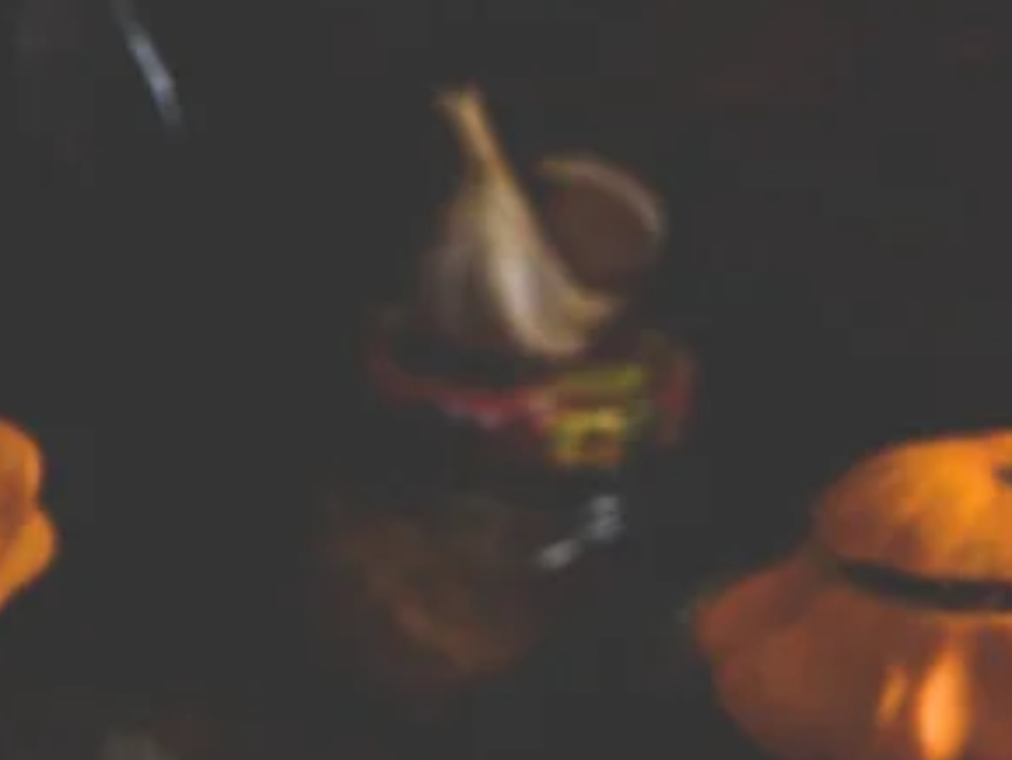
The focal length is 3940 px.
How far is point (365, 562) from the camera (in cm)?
105.1
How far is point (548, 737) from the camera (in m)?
0.943
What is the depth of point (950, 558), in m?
0.831
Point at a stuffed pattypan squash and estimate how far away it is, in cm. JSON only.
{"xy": [996, 642], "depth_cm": 83.3}
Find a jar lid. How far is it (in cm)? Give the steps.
Location: (548, 404)
Edges: (369, 383), (688, 415)
Apparent span = √((688 - 369)² + (415 - 383)²) = 321 px
Physical span ≈ 8.5 cm
Depth = focal length × physical span / apparent span = 3940 × 8.5 / 321 = 104.3 cm
